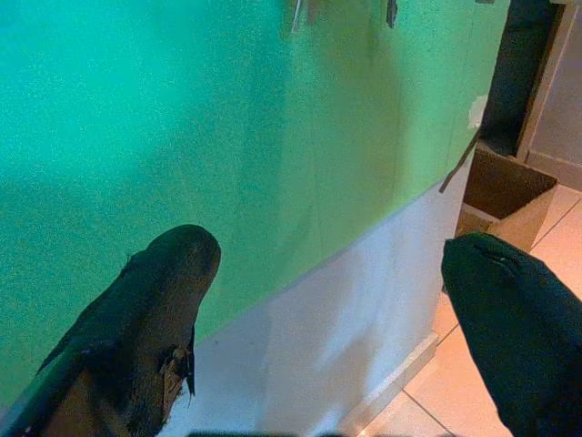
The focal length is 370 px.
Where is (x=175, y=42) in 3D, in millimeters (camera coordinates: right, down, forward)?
(-65, -96, 202)

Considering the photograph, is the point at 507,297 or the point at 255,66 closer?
the point at 507,297

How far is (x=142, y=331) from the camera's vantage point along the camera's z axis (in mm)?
63

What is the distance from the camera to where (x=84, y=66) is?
0.18m

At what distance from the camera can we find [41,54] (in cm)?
16.3

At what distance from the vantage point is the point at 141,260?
7.7 cm

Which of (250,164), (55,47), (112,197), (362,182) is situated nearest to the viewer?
(55,47)

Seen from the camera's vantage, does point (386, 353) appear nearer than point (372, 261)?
No

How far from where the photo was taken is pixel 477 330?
3.29 inches

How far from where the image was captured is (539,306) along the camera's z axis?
0.07 meters

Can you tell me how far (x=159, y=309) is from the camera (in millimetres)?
67

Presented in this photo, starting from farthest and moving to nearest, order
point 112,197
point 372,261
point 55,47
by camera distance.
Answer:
point 372,261
point 112,197
point 55,47

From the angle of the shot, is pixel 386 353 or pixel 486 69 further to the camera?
pixel 386 353

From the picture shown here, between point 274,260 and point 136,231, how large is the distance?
0.442ft

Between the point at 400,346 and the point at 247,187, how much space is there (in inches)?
24.23

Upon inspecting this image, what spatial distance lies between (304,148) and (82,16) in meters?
0.17

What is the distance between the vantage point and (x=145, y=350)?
2.53 inches

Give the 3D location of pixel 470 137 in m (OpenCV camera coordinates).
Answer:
(0.258, -0.117, 0.540)

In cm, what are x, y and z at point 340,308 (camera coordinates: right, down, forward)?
(6.0, 11.7, 47.9)

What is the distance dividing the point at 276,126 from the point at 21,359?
8.75 inches

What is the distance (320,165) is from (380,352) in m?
0.49

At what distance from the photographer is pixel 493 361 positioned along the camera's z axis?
0.08 meters
